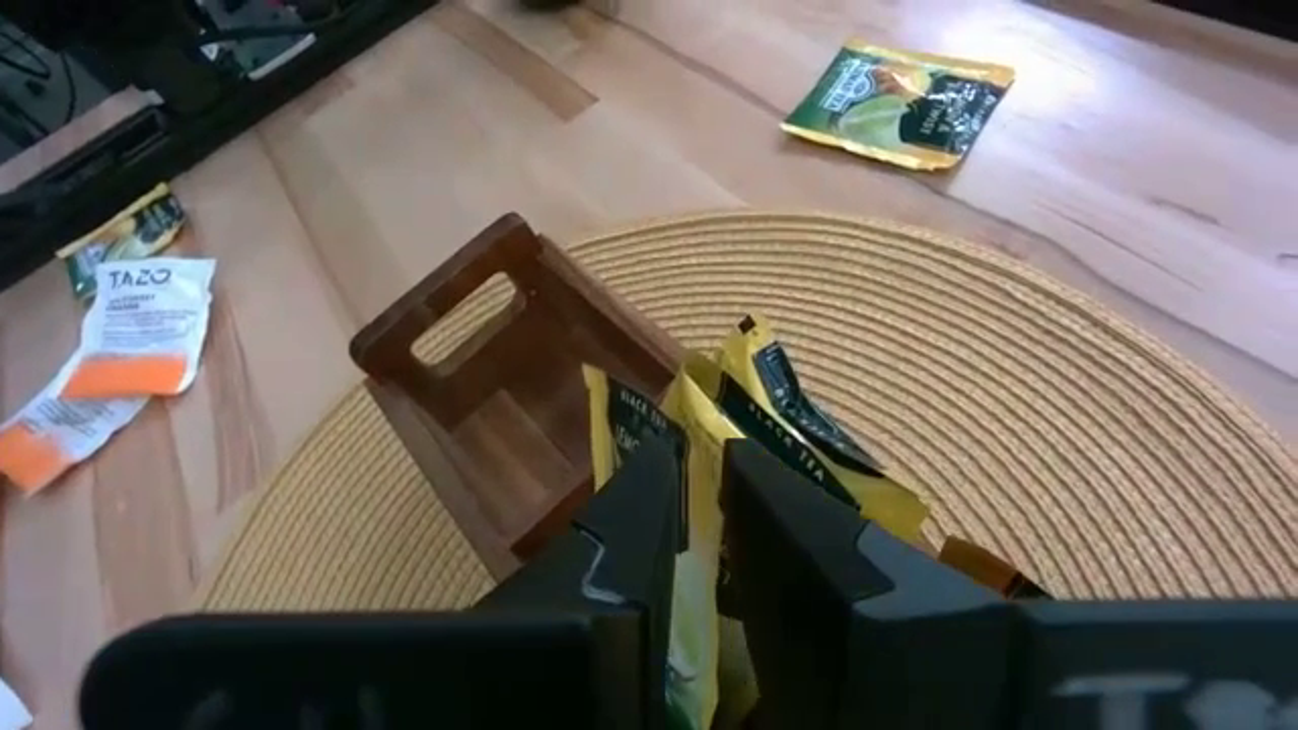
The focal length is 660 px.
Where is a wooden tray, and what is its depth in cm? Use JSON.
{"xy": [489, 412], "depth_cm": 24.0}
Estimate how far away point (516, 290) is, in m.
0.233
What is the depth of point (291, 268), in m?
0.345
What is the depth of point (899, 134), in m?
0.271
